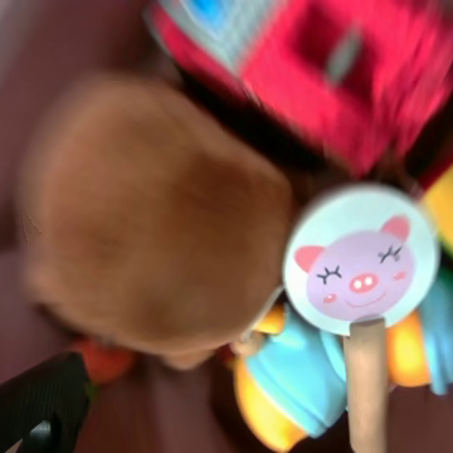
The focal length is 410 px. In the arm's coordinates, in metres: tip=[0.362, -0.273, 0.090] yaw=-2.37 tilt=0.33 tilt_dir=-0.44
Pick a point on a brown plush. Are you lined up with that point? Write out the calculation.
Brown plush: at (159, 203)
Going straight down, the gripper lands at: (293, 321)
Gap right in the image ≈ -0.034 m
Gap up in the image ≈ 0.038 m
Image right, in the arm's axes = (cos(yaw), sin(yaw)) = (cos(-2.37), sin(-2.37)) = (-0.717, -0.697)
Image up, in the arm's axes = (-sin(yaw), cos(yaw)) = (0.697, -0.717)
Move = gap right × image right + gap up × image up = -0.034 × (-0.717, -0.697) + 0.038 × (0.697, -0.717) = (0.051, -0.004) m
Goal = tip + move = (0.362, -0.273) + (0.051, -0.004) = (0.413, -0.277) m
Distance to move = √(0.051² + (-0.004)²) = 0.051 m
Lined up (within 0.02 m)? 0.051 ≥ 0.02, so no
